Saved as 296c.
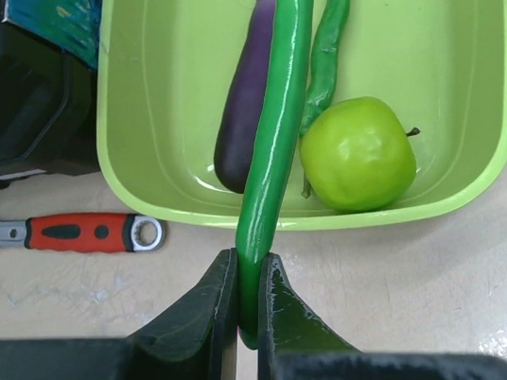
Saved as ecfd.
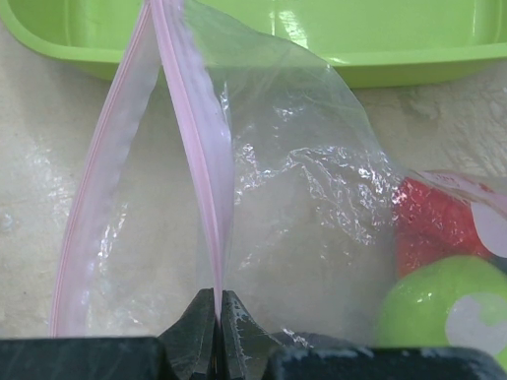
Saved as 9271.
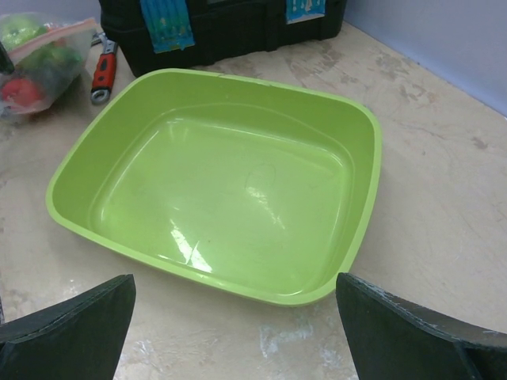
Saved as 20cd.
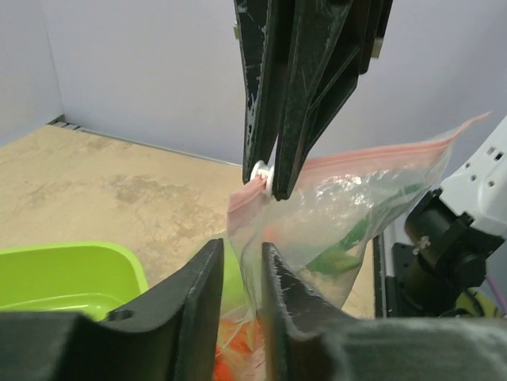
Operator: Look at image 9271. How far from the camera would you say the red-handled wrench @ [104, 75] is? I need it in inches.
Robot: 24 inches.
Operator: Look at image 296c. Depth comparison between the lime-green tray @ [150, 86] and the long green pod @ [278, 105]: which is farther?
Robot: The lime-green tray.
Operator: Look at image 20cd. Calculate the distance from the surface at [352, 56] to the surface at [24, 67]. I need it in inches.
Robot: 30 inches.
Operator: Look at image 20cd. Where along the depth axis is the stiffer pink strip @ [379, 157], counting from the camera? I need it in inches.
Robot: 7 inches.
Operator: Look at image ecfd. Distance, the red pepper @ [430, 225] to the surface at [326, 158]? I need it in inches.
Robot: 2 inches.
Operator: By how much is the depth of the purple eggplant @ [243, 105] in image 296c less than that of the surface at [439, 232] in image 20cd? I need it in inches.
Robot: 2 inches.
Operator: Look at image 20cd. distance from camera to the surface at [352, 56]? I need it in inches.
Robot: 6 inches.
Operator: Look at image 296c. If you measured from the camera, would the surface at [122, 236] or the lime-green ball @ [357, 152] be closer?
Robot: The lime-green ball @ [357, 152].
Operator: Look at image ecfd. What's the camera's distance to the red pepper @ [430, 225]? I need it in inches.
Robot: 8 inches.
